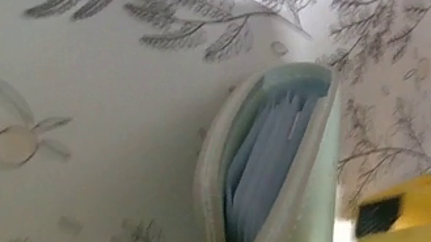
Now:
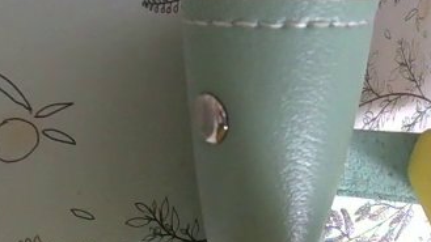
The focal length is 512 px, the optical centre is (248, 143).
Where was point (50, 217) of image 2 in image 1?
[40, 222]
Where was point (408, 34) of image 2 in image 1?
[407, 93]
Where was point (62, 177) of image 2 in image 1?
[55, 186]
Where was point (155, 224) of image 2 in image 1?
out of view
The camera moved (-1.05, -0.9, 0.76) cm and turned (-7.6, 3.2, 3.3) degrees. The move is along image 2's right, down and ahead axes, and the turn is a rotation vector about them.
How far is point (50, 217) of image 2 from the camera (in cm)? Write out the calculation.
Match in image 1: (40, 222)
Lens distortion: small
Corrected for the turn = (40, 222) rotated by (7.6, -3.2, -3.3) degrees = (12, 167)
Parallax in y = 167 - 217 = -50 px
Pixels from centre = 167 - 143 = 24 px
Depth = (focal length * move down - pixels from centre * move ahead) / parallax = (512 * (-0.9) - 24 * 0.76) / (-50) = (-460.8 - 18.24) / (-50) = -479.04 / (-50) = 9.6 cm
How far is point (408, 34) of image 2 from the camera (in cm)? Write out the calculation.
Match in image 1: (407, 93)
Lens distortion: small
Corrected for the turn = (407, 93) rotated by (7.6, -3.2, -3.3) degrees = (374, 16)
Parallax in x = 374 - 408 = -34 px
Pixels from centre = 374 - 248 = 126 px
Depth = (focal length * move right - pixels from centre * move ahead) / parallax = (512 * (-1.05) - 126 * 0.76) / (-34) = (-537.6 - 95.76) / (-34) = -633.36 / (-34) = 18.6 cm
